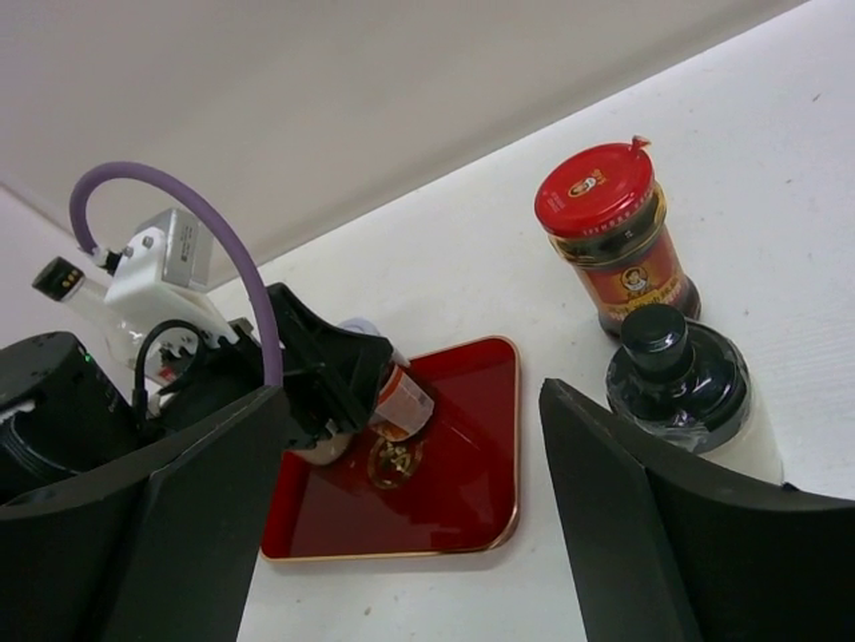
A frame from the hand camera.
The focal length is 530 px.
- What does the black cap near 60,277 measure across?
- 1.2 inches
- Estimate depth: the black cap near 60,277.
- 16.0 inches
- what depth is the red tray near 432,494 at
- 15.4 inches
